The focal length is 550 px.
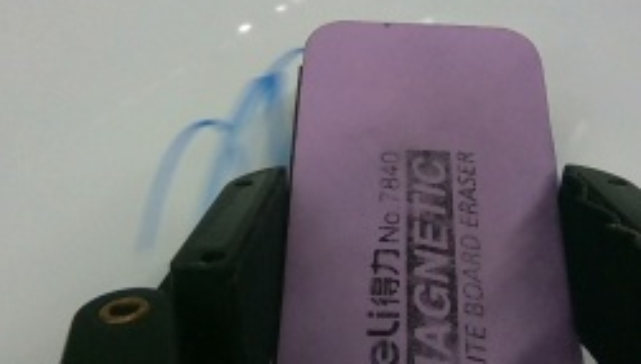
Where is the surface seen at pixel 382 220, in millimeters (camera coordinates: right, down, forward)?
(10, 6, 88)

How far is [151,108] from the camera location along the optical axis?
15.4cm

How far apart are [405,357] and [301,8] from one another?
0.380 feet

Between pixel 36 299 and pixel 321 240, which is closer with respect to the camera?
pixel 321 240

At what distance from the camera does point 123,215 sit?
0.140 meters

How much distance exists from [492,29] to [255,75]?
72 millimetres

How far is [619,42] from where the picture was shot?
147 millimetres

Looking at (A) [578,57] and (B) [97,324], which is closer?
(B) [97,324]

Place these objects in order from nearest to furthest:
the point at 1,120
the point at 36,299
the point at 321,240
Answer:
the point at 321,240 < the point at 36,299 < the point at 1,120

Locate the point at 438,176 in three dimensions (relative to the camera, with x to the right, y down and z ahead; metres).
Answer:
(0.020, -0.001, 0.090)

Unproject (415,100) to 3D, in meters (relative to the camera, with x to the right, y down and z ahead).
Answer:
(0.017, -0.014, 0.097)

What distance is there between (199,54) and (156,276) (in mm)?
64

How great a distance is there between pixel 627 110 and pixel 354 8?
0.264 feet

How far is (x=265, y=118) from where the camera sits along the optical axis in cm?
14.8

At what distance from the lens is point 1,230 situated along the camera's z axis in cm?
14.2

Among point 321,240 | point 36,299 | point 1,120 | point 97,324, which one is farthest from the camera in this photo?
point 1,120

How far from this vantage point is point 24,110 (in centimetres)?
15.8

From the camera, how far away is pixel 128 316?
68 millimetres

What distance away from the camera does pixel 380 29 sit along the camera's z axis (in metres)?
0.105

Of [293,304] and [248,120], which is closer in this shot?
[293,304]

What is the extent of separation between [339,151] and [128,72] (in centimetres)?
9.0

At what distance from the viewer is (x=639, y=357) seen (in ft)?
0.216

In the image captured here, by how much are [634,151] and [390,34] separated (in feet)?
0.242
